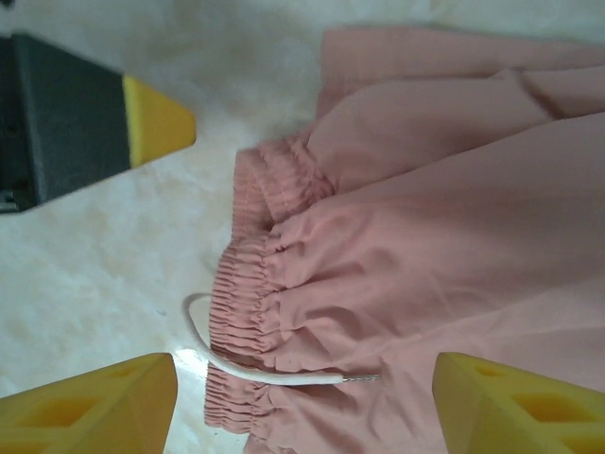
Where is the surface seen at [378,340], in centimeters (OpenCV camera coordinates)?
(3.8, 5.5, 18.6)

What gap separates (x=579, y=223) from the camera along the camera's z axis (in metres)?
0.185

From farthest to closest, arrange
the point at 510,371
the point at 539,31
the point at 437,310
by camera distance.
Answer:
the point at 539,31 → the point at 437,310 → the point at 510,371

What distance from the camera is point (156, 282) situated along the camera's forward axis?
27.7 cm

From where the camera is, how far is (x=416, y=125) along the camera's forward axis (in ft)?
0.671

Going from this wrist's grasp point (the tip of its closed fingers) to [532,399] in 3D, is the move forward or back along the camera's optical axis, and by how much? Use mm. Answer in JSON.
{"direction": "back", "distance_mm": 23}

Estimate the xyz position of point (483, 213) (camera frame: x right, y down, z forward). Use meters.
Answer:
(0.092, -0.009, 0.189)

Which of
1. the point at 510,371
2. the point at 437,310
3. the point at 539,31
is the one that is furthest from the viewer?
the point at 539,31

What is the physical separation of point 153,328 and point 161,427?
0.207 m

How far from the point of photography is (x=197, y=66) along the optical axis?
0.282 metres

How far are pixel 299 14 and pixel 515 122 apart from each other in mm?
169

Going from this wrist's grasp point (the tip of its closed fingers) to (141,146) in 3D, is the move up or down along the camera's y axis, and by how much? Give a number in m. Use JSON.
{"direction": "up", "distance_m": 0.069}

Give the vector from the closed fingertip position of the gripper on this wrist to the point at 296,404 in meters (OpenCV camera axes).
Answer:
(-0.004, 0.058, 0.106)

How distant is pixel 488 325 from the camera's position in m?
0.189

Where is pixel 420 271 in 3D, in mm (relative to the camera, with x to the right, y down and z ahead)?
(60, 21, 190)

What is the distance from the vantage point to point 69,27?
12.11 inches

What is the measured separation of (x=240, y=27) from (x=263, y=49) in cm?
2.6

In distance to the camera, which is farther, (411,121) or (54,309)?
(54,309)

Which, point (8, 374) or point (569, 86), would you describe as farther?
point (8, 374)

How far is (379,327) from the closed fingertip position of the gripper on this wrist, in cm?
10.4

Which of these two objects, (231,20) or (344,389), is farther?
(231,20)

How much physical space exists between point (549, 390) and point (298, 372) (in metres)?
0.145

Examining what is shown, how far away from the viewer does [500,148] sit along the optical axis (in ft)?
0.634

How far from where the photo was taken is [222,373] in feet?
0.667

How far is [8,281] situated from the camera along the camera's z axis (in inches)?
11.90

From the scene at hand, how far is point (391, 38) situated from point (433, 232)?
14.0 centimetres

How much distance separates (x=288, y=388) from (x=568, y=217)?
169 millimetres
